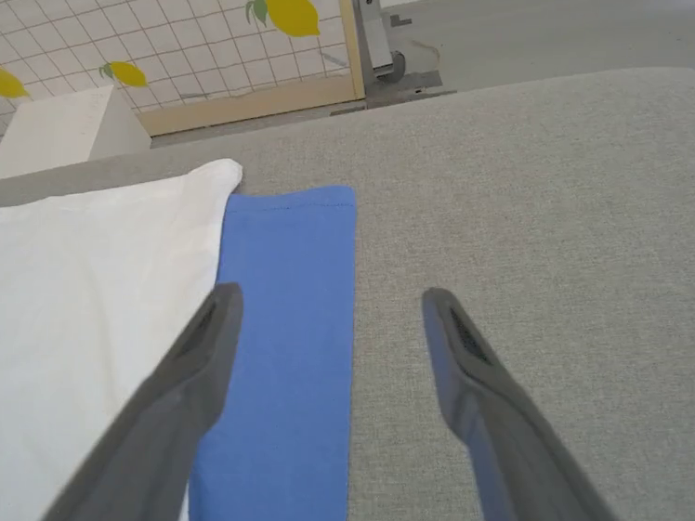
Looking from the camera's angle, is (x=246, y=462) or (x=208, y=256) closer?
(x=246, y=462)

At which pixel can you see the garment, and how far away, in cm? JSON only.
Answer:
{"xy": [1, 343], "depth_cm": 30.6}

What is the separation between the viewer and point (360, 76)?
90.0cm

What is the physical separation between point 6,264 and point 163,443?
0.38 m

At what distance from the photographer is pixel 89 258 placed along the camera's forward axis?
1.108ft

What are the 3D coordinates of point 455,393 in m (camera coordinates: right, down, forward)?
(0.020, 0.025, 0.088)

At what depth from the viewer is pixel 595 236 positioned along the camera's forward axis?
0.29m

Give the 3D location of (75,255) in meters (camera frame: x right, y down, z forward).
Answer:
(-0.211, -0.004, 0.341)

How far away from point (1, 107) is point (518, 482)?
1160 millimetres

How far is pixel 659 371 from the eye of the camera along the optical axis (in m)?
0.25

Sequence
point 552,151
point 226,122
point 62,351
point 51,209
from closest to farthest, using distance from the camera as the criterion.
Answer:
point 62,351, point 552,151, point 51,209, point 226,122

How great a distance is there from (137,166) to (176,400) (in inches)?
15.22

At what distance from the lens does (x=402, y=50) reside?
98.8 cm

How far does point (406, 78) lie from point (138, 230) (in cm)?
76.0

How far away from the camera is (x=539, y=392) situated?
0.816 ft

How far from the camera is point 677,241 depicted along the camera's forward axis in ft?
0.95

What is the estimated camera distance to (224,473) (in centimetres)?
24.2

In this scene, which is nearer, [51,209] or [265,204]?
[265,204]
